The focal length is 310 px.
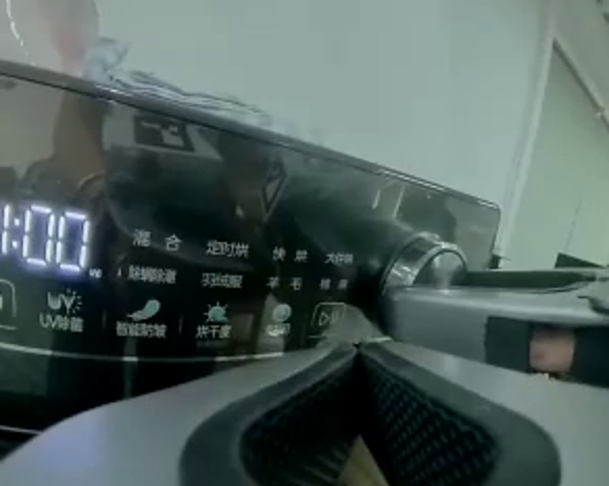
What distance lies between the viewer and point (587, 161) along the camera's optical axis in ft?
7.732

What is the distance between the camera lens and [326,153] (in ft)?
0.435

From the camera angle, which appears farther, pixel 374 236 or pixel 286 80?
pixel 286 80

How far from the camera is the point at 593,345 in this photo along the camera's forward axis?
0.247 feet

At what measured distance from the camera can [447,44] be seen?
3.296 ft

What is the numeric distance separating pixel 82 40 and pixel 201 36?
66.4 centimetres

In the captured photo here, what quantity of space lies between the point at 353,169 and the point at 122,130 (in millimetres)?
96

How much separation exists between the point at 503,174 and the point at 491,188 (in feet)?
0.451

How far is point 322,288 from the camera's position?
0.148 m

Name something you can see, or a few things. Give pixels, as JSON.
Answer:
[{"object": "lit display", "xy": [46, 236]}]

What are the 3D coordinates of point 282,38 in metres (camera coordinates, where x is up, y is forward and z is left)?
(0.565, 0.769, 0.075)

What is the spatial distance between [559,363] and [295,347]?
11.1cm

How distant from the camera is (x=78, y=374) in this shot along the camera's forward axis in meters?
0.107

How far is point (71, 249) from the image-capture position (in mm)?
97

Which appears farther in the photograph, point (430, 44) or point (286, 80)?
point (430, 44)

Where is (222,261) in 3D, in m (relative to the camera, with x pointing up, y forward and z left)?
(-0.008, 0.122, 0.032)

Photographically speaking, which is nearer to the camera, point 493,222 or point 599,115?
point 493,222

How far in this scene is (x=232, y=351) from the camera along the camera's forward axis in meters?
0.135
